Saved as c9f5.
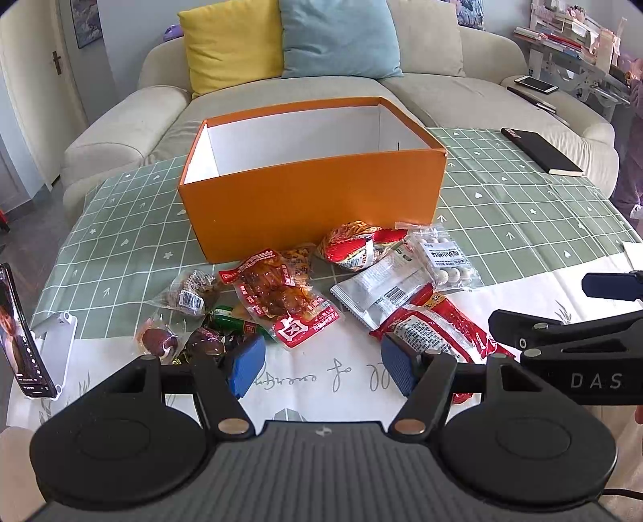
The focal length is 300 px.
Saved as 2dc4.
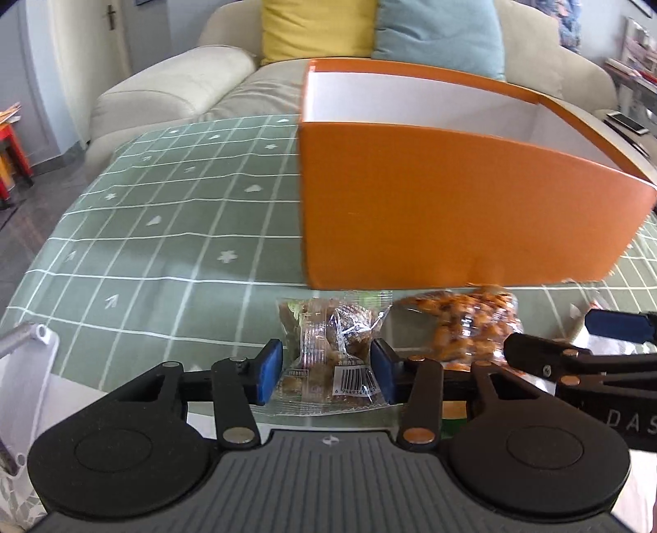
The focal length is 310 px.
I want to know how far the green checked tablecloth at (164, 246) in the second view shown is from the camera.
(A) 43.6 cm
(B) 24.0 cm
B
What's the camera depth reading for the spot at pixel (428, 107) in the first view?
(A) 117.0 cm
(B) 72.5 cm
B
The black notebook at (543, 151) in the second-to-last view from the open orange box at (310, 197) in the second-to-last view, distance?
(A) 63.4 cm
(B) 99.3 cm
A
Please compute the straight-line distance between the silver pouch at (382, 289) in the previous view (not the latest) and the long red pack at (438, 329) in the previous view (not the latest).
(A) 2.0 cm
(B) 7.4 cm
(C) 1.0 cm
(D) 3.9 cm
B
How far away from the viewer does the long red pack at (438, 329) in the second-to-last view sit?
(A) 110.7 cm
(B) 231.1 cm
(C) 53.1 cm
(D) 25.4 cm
D
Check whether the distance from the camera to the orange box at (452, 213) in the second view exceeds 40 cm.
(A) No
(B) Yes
A
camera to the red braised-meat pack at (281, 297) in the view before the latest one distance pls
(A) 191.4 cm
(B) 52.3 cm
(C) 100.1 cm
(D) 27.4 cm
D
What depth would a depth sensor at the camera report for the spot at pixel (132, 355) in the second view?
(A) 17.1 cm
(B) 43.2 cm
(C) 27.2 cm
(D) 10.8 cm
A
